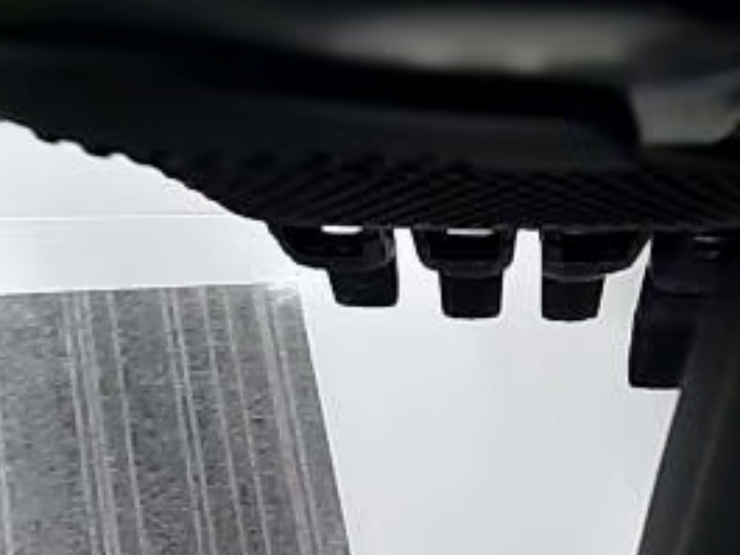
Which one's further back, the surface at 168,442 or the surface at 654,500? the surface at 168,442
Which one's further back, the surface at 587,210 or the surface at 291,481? the surface at 291,481
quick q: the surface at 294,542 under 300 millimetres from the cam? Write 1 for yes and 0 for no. 0
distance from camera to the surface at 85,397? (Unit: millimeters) 633 millimetres
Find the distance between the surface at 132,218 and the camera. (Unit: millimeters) 605 millimetres
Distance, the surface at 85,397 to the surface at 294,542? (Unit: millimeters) 181 millimetres
